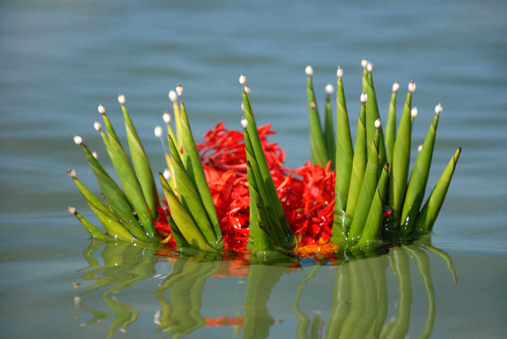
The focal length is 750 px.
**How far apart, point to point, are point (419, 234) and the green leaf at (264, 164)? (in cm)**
Roughly 14.0 centimeters.

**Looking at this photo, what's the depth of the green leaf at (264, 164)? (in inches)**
Roughly 18.5 inches.

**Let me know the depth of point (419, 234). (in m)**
Roughly 0.537 meters.

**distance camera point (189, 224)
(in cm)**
Roughly 48.4 centimeters.

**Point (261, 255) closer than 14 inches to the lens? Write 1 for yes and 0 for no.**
0

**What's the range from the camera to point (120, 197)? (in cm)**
Roughly 50.7 centimeters.

